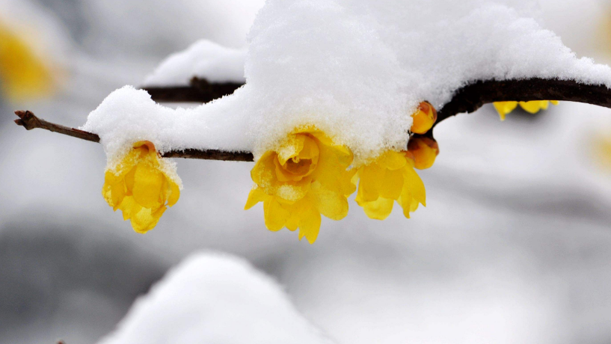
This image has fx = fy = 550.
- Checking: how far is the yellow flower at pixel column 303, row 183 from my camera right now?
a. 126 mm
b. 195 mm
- a
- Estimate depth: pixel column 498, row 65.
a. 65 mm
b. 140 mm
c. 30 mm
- b
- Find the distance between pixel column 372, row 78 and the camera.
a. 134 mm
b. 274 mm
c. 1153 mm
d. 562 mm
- a
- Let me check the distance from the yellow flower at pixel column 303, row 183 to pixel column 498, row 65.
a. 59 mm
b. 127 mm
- a
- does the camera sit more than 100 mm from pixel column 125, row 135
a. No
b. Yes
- b
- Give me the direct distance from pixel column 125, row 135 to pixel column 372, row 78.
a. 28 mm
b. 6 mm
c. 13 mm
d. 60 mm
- d
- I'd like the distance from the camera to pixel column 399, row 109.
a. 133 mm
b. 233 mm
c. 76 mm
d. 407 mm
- a
